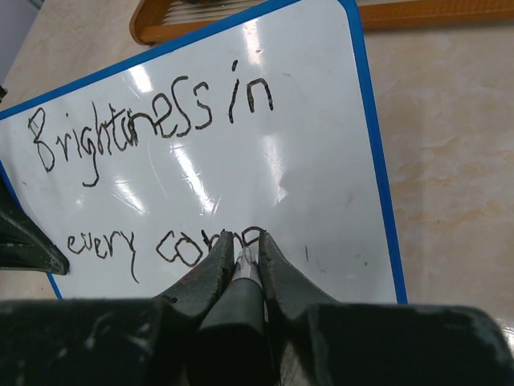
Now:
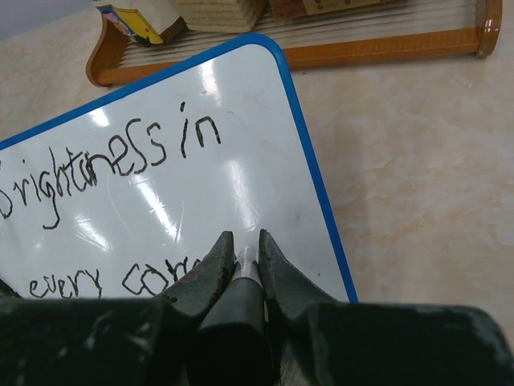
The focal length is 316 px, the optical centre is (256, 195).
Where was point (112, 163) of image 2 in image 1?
[154, 123]
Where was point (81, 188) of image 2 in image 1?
[121, 147]
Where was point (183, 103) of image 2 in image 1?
[235, 61]
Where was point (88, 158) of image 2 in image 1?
[131, 116]
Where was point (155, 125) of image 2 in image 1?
[203, 85]
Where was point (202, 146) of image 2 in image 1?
[252, 112]
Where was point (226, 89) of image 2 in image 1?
[285, 47]
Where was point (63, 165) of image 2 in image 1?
[105, 122]
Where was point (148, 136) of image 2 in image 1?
[194, 96]
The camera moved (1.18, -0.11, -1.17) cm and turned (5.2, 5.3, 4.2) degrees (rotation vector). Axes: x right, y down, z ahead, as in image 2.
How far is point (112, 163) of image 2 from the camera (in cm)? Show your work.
In image 1: (154, 123)
Lens distortion: small
Corrected for the turn = (154, 123) rotated by (-5.2, -5.3, -4.2) degrees = (118, 159)
Parallax in x = 118 - 112 = 6 px, too small to triangulate
Depth by eye: about 21.7 cm
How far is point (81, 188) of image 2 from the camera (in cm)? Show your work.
In image 1: (121, 147)
Lens distortion: small
Corrected for the turn = (121, 147) rotated by (-5.2, -5.3, -4.2) degrees = (84, 186)
Parallax in x = 84 - 81 = 3 px, too small to triangulate
Depth by eye: about 22.9 cm
